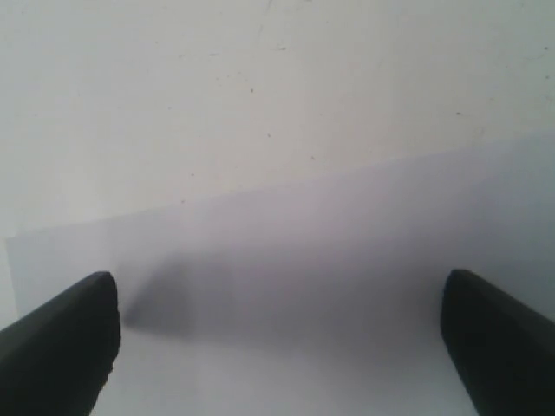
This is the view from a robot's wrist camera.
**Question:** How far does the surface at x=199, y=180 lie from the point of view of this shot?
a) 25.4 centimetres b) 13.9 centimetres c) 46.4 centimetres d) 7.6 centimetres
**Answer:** b) 13.9 centimetres

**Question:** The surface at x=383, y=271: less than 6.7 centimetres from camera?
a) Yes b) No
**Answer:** b) No

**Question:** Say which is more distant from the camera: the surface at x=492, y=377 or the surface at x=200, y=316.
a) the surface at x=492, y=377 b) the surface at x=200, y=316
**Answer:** b) the surface at x=200, y=316

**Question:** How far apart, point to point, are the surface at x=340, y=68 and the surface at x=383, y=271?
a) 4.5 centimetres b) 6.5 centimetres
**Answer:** b) 6.5 centimetres

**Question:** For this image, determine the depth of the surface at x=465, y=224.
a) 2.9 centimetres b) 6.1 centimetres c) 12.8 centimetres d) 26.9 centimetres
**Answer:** c) 12.8 centimetres

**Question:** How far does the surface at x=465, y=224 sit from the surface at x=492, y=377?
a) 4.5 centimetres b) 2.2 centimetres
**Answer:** a) 4.5 centimetres

